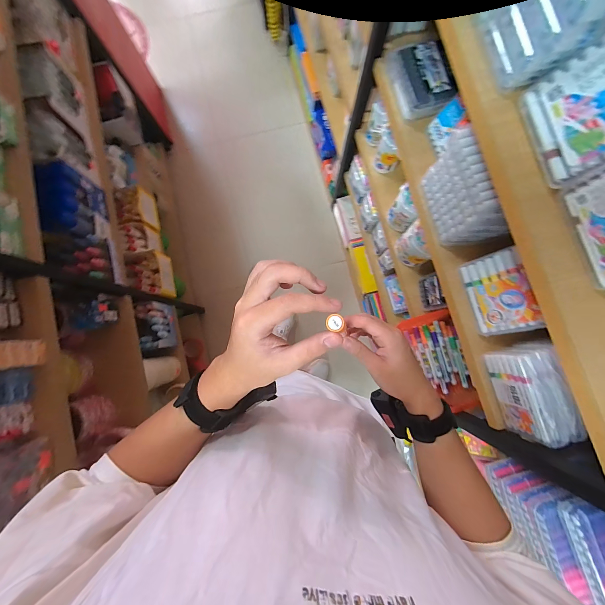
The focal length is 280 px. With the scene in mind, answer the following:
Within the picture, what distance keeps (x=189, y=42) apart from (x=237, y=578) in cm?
205.9

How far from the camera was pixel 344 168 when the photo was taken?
1.058 meters

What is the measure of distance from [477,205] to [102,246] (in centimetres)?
85.2

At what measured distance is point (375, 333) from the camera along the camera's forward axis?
13.10 inches

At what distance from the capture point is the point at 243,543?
0.175 meters

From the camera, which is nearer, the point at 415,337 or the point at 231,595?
the point at 231,595

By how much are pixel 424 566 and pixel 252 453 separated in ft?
0.503

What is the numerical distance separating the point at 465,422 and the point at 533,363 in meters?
0.256

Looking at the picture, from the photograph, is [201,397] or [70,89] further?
[70,89]

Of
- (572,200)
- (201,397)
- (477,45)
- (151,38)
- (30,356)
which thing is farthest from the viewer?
(151,38)

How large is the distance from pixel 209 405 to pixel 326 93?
1248 millimetres

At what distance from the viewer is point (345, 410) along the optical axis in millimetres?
385

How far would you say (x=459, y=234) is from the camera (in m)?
0.540

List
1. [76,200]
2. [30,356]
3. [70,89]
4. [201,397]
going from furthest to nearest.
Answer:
[70,89]
[76,200]
[30,356]
[201,397]

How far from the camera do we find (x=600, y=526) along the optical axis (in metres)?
0.376

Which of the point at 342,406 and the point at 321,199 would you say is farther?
the point at 321,199

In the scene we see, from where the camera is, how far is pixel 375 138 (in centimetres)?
81.6

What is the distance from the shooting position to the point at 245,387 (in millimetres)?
263

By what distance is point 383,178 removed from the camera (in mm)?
840

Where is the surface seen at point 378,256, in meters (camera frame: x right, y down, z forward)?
(0.285, -0.172, 1.031)

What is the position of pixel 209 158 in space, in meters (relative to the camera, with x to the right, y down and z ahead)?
(-0.496, -0.768, 1.474)

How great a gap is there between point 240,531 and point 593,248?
488 mm

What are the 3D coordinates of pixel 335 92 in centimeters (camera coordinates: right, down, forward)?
(12.3, -77.7, 101.9)
